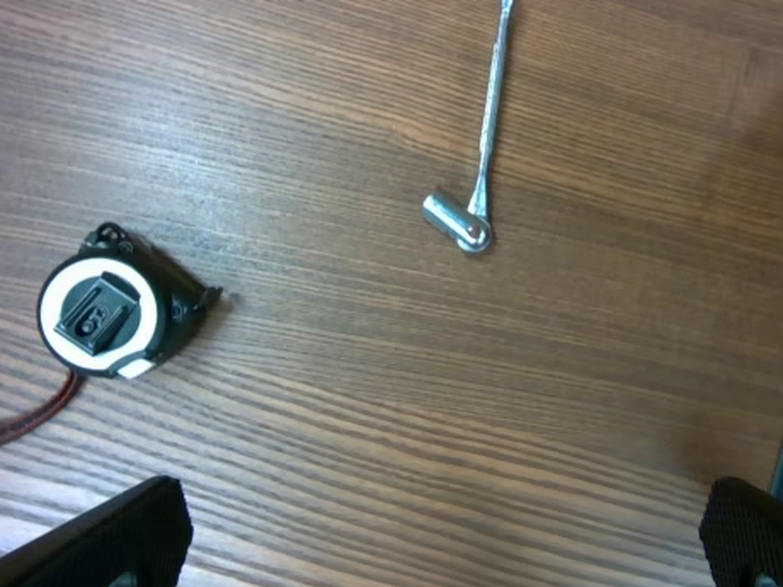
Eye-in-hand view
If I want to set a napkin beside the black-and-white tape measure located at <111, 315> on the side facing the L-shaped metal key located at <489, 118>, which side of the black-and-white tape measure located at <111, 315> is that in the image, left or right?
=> right
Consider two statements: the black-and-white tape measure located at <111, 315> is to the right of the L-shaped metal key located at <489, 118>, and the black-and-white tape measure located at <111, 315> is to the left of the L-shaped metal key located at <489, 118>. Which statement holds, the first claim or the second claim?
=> the second claim
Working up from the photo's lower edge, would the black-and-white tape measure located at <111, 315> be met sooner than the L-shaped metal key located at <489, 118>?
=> yes
